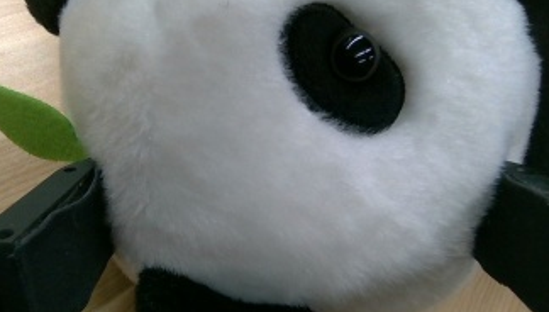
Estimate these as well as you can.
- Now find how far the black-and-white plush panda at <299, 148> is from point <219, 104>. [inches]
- 0.8 inches
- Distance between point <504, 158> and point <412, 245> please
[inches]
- 1.0 inches
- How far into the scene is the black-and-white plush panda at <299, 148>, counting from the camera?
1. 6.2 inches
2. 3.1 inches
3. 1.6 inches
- 2
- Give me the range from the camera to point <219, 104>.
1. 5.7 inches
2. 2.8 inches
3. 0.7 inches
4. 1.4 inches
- 2
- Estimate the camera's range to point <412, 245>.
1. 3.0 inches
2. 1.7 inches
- 1
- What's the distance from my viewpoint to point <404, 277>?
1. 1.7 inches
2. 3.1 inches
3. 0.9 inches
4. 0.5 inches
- 2
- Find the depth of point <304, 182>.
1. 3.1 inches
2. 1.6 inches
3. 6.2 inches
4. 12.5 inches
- 1
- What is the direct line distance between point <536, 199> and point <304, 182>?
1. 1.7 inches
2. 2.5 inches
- 1
